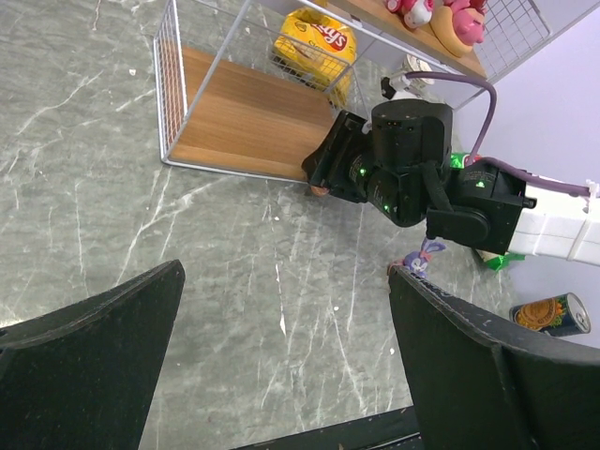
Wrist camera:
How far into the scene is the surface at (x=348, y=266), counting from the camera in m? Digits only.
0.529
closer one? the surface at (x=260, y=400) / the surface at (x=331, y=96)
surface at (x=260, y=400)
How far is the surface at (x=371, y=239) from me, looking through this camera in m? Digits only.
0.582
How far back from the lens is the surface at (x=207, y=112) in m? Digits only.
0.481
